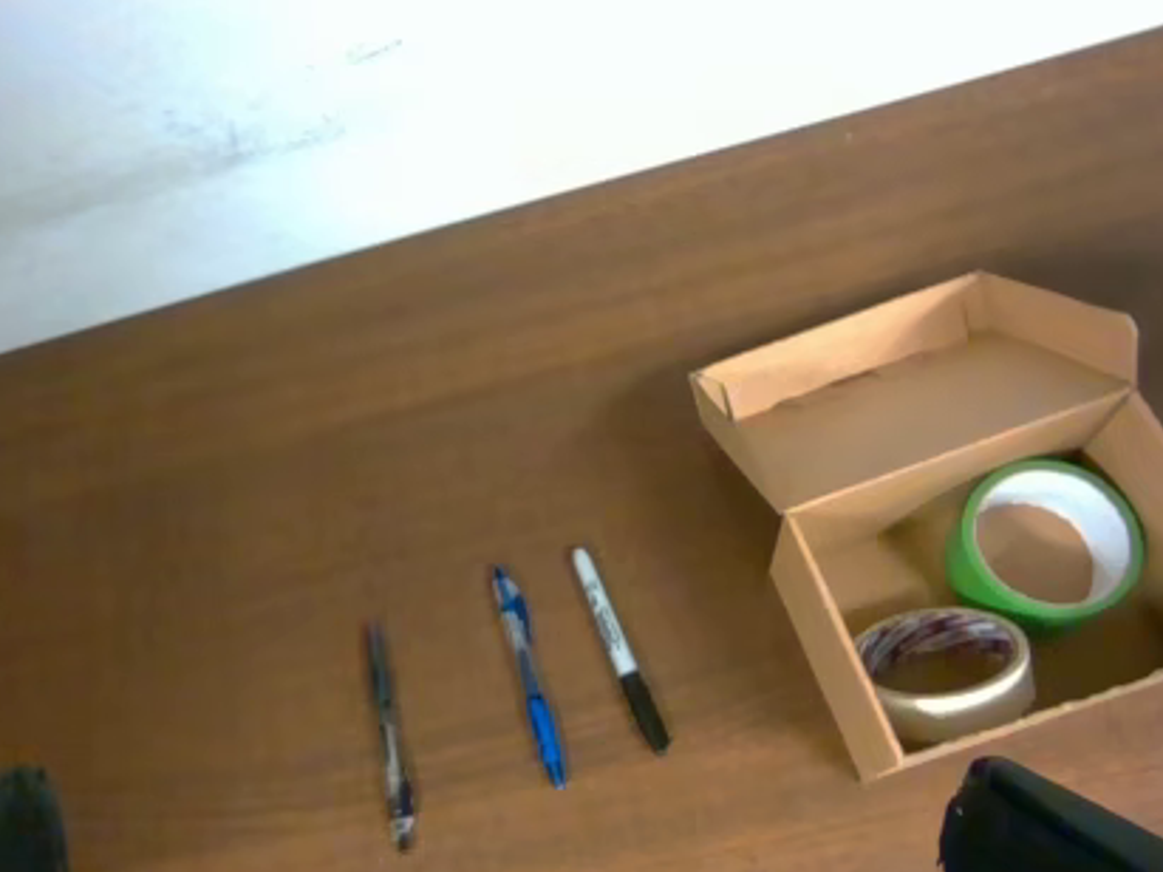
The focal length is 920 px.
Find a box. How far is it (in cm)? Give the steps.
Position in the image: (963, 380)
Edges: (901, 298), (1080, 705)
Size in pixels = √((1080 − 901)² + (705 − 298)²) = 445 px
Real size ≈ 26.2 cm
Distance = focal length × real size / size in pixels = 920 × 26.2 / 445 = 54.2 cm
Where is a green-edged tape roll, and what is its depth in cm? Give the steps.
Position in the image: (1054, 485)
Edges: (1016, 621), (1082, 468)
Size in pixels = √((1082 − 1016)² + (621 − 468)²) = 167 px
Real size ≈ 9.5 cm
Distance = focal length × real size / size in pixels = 920 × 9.5 / 167 = 52.3 cm
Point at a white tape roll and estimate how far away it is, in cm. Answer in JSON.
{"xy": [940, 629], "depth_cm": 51.7}
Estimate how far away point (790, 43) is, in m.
0.627
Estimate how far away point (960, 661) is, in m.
0.516
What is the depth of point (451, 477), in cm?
63.9
